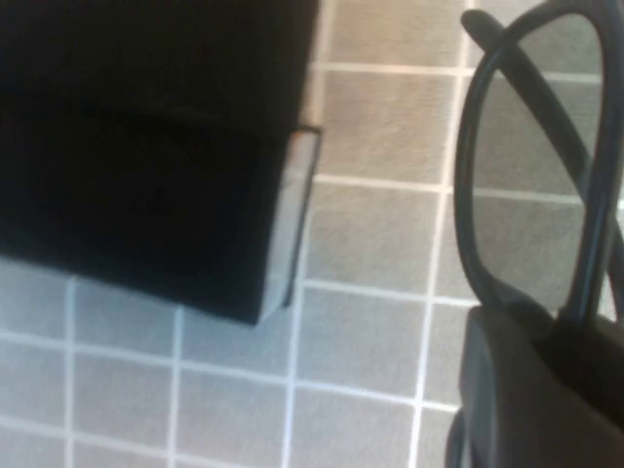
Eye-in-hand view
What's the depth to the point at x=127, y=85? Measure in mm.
220 mm
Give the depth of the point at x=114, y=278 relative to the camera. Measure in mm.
229 mm
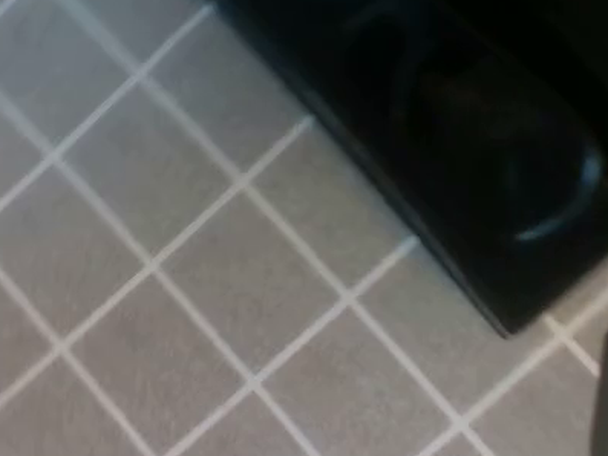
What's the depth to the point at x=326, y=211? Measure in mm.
279 mm
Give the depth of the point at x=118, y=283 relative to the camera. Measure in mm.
288 mm
